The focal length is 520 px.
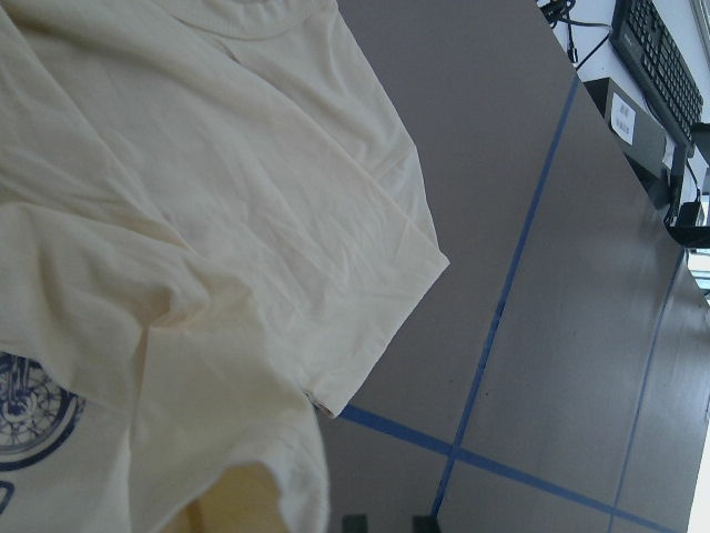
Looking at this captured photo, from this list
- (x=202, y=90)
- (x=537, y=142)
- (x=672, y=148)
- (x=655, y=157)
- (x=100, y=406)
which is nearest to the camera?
(x=100, y=406)

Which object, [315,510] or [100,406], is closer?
[315,510]

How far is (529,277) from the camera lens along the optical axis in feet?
1.613

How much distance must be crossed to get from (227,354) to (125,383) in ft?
0.160

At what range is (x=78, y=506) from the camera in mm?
230

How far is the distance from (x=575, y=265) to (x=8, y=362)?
0.514 meters

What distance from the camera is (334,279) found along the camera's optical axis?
0.321 metres

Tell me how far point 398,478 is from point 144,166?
278mm

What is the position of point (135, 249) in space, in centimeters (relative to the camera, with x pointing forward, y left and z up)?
(22.8, 9.7, 0.9)

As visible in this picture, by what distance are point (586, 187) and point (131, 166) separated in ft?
1.585

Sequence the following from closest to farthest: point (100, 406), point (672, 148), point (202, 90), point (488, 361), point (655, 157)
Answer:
1. point (100, 406)
2. point (202, 90)
3. point (488, 361)
4. point (655, 157)
5. point (672, 148)

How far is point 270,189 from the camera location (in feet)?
0.946

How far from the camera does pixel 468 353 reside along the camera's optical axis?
0.432 metres

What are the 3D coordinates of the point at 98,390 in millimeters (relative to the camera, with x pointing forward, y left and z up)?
(230, 115, -54)

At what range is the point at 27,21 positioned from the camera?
207 millimetres

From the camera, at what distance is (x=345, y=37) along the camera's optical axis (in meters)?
0.319

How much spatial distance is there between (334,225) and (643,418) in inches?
25.32

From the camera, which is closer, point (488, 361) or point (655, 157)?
point (488, 361)

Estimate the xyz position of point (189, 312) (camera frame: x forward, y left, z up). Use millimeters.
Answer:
(242, 78, -20)

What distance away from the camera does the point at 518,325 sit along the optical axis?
19.08 inches

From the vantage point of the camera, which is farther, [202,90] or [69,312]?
[202,90]

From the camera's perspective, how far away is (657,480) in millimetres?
801

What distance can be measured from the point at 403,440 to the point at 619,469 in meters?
0.458
